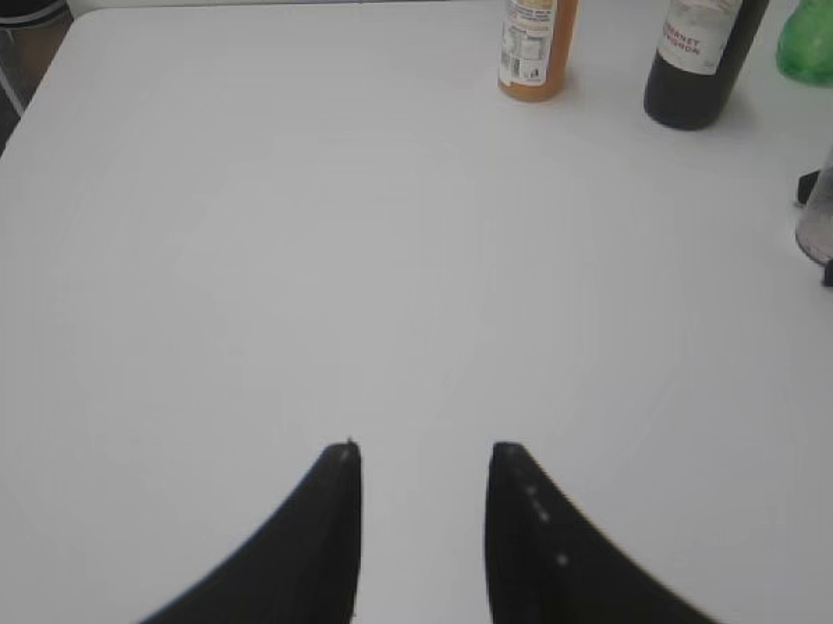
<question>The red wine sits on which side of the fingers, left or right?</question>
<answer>right</answer>
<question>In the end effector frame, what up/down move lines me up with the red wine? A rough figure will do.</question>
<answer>up 0.09m</answer>
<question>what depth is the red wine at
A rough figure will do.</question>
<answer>approx. 0.45m</answer>
